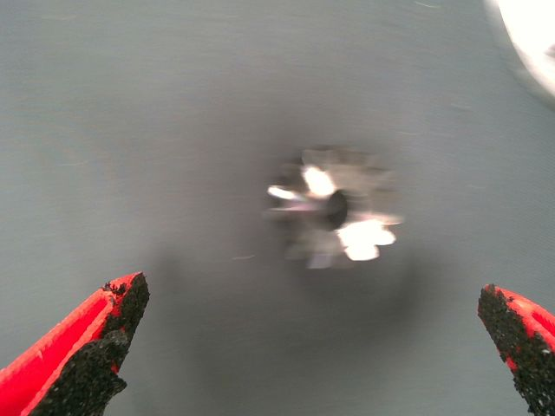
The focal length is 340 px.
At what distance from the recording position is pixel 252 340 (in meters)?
0.152

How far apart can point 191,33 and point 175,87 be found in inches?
0.81

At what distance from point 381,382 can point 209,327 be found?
9.0cm

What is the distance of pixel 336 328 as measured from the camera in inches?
6.18

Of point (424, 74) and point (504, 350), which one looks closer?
point (504, 350)

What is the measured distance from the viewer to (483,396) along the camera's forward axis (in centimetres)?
17.8

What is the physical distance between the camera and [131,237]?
13.6cm

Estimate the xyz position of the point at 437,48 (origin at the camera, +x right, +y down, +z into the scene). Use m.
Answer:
(0.063, -0.067, 0.137)

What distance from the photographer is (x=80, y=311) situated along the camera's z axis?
76 mm

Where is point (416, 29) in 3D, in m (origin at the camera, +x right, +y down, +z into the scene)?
(0.053, -0.073, 0.134)

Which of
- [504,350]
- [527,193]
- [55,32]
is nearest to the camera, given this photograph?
[504,350]

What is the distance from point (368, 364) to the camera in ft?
0.537

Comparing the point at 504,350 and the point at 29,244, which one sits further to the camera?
the point at 29,244

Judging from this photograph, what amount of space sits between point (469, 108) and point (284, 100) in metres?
0.080

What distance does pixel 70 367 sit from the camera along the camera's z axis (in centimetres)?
6.5

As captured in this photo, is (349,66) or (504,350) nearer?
(504,350)

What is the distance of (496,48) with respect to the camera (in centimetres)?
14.0

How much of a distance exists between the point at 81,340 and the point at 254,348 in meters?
0.095

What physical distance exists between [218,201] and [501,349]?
4.15 inches

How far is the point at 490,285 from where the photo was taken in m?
0.095

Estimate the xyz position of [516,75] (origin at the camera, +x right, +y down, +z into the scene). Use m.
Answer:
(0.100, -0.058, 0.143)

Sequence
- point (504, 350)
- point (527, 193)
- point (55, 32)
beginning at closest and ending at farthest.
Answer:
point (504, 350)
point (55, 32)
point (527, 193)

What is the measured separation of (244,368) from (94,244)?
0.278 ft
